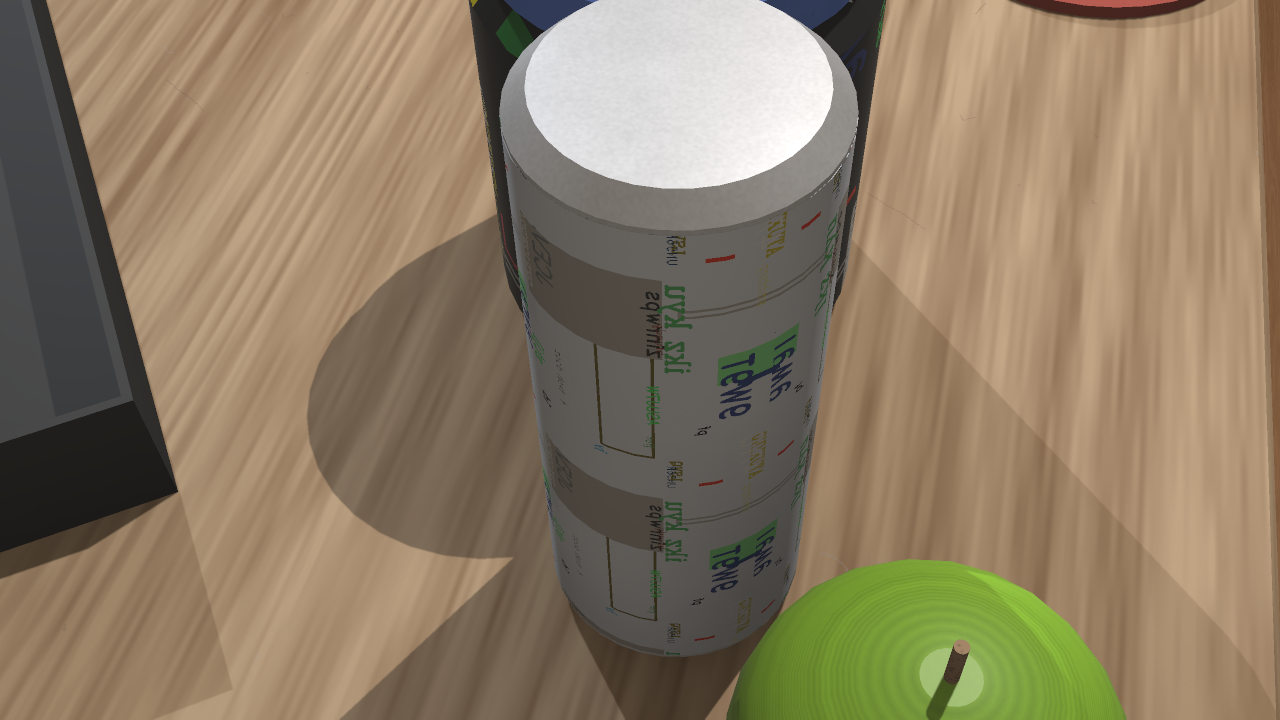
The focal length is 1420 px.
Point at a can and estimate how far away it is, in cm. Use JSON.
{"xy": [677, 302], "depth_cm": 20.5}
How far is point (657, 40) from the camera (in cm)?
21.2
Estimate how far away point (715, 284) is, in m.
0.202
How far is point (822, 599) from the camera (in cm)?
24.3
